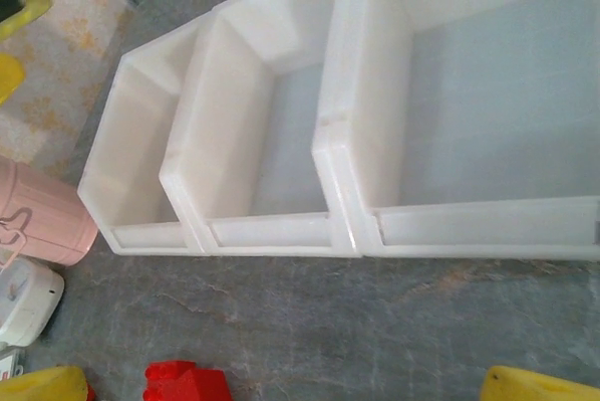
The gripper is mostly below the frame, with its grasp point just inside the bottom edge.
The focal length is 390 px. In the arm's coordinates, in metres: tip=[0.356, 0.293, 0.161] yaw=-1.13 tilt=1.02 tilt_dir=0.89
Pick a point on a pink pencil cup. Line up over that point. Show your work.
Pink pencil cup: at (28, 215)
Where the gripper would land: (442, 399)
Offset right in the image ≈ -0.349 m
Offset up in the image ≈ 0.172 m
Image right, in the arm's axes = (cos(yaw), sin(yaw)) = (cos(-1.13), sin(-1.13)) = (0.427, -0.904)
Image up, in the arm's axes = (-sin(yaw), cos(yaw)) = (0.904, 0.427)
Move = offset right × image right + offset up × image up = -0.349 × (0.427, -0.904) + 0.172 × (0.904, 0.427) = (0.006, 0.389) m
New position = tip + move = (0.356, 0.293) + (0.006, 0.389) = (0.362, 0.682) m
Distance to move = √(0.006² + 0.389²) = 0.389 m
Lined up before the move (within 0.02 m)? 0.389 ≥ 0.02, so no
